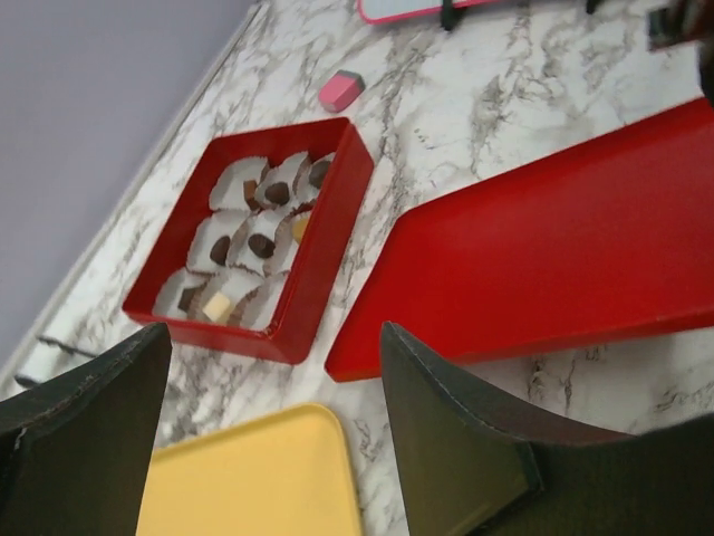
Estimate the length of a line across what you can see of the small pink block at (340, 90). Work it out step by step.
Physical span: about 5.8 cm
Edges: (324, 107), (358, 73)
Span in pixels = sqrt((358 - 324)^2 + (107 - 73)^2) = 48 px
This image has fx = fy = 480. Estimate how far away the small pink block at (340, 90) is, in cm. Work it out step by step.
Depth = focal length * physical span / span in pixels = 480 * 5.8 / 48 = 58.0 cm
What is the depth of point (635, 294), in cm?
22.4
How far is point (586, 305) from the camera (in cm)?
24.0
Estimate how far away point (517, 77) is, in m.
0.496
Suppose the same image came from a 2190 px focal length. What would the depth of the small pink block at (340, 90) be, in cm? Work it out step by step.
Depth = focal length * physical span / span in pixels = 2190 * 5.8 / 48 = 264.6 cm
